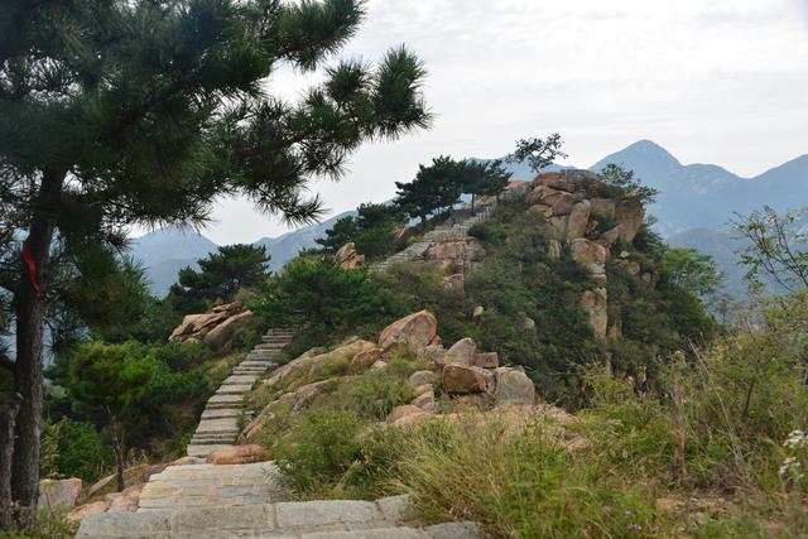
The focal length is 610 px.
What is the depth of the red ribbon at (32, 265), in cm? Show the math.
Edges: (24, 241), (39, 291)
Physical size ≈ 34.8 cm
Apparent size = √((39 − 24)² + (291 − 241)²) = 52 px
Distance from the camera = focal length × physical size ÷ apparent size = 610 × 34.8 ÷ 52 = 408.2 cm
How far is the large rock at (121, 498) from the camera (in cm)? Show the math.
Edges: (104, 500), (140, 494)
Physical size ≈ 35.0 cm
Apparent size = √((140 − 104)² + (500 − 494)²) = 36 px
Distance from the camera = focal length × physical size ÷ apparent size = 610 × 35.0 ÷ 36 = 593.1 cm
